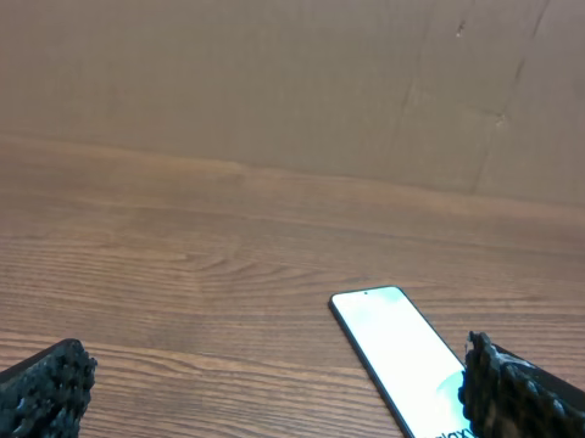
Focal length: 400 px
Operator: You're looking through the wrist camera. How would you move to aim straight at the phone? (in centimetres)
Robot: Shift it 10.2 cm to the right and 16.0 cm down.
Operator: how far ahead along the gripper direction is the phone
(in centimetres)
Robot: Around 14.9 cm forward.
